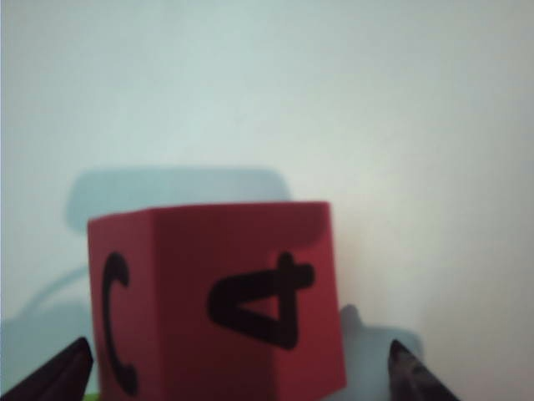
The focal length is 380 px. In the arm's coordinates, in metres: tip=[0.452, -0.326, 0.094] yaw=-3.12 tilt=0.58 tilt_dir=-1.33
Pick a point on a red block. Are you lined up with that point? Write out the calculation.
Red block: at (214, 296)
Where the gripper would land: (237, 353)
Error right in the image: about -0.002 m
Error up in the image: about 0.017 m
Image right, in the arm's axes = (cos(yaw), sin(yaw)) = (cos(-3.12), sin(-3.12)) = (-1.000, -0.022)
Image up, in the arm's axes = (-sin(yaw), cos(yaw)) = (0.022, -1.000)
Move = error right * image right + error up * image up = -0.002 * (-1.000, -0.022) + 0.017 * (0.022, -1.000) = (0.002, -0.017) m
Goal = tip + move = (0.452, -0.326) + (0.002, -0.017) = (0.454, -0.343) m
Distance to move = sqrt(0.002^2 + (-0.017)^2) = 0.017 m
Lined up (within 0.02 m)? 0.017 < 0.02, so yes
